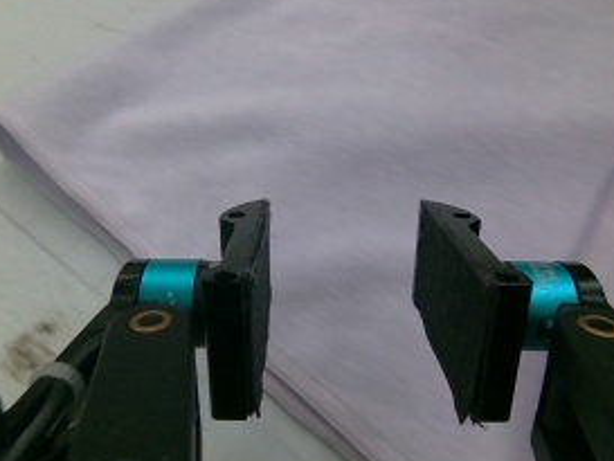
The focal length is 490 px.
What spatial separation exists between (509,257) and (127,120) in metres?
0.184

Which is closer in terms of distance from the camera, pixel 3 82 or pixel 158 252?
pixel 158 252

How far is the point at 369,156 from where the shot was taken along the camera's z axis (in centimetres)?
22.2

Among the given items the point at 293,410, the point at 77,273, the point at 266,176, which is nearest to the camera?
the point at 293,410

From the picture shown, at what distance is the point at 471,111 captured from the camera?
23.8 cm

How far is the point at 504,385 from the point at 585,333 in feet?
0.051

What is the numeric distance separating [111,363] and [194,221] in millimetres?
144

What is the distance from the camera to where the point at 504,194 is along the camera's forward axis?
210mm

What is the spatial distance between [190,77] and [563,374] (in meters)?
0.230

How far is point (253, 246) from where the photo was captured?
8.6cm

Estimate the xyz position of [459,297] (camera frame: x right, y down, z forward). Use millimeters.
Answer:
(26, 11, 84)

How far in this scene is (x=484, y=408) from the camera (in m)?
0.078

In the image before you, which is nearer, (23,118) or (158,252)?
(158,252)

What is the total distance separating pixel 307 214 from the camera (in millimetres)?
204

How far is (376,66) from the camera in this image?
0.256 metres

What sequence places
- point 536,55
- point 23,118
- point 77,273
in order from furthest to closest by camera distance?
point 536,55
point 23,118
point 77,273

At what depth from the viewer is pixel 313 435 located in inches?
6.16

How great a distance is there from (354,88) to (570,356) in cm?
20.1

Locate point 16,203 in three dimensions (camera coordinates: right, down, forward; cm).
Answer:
(-12.5, -1.2, 20.6)

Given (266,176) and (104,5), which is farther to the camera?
(104,5)

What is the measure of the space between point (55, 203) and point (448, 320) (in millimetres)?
180

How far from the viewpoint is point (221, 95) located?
0.800ft

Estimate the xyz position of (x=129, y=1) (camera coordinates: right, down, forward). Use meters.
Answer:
(-0.109, -0.141, 0.293)
